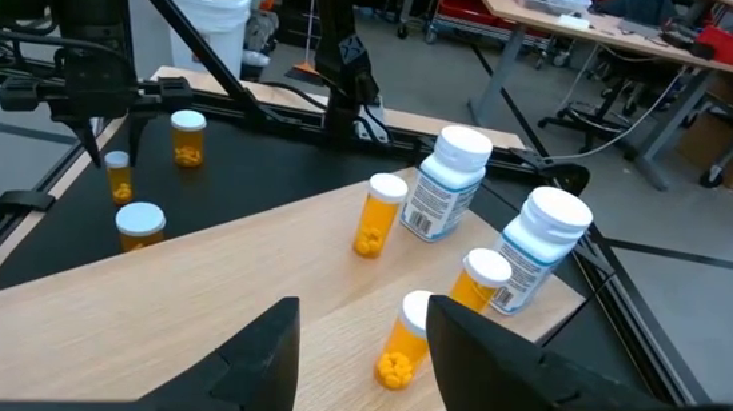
Prompt: Would sliding the white bottle at 450,174 a little leftward in the image bring it nearer to the round white cap at 139,218? Answer in JSON.
Response: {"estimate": "yes"}

Prompt: For a person facing the camera, which one is on their left, the white bottle at 450,174 or the round white cap at 139,218? Answer in JSON.
Response: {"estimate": "the white bottle"}

